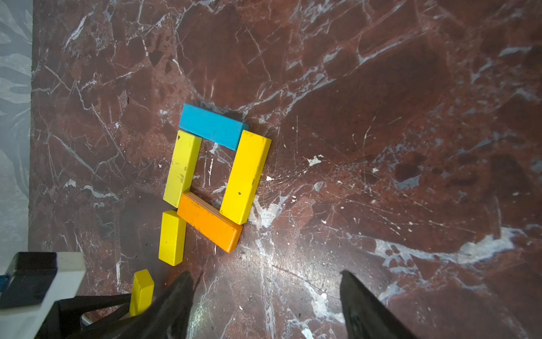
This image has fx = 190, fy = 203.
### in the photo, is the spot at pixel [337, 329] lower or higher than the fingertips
lower

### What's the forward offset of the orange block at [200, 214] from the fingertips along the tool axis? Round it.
~12 cm

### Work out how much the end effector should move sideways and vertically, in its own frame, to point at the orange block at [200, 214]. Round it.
left 8 cm / down 6 cm

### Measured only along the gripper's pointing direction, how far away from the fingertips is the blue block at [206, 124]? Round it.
~16 cm

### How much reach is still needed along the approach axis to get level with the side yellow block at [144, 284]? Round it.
~9 cm

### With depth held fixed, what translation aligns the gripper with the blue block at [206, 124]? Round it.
left 7 cm / up 3 cm

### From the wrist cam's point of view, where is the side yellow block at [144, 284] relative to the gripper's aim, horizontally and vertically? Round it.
left 15 cm / down 14 cm

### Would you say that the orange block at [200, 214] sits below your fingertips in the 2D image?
no

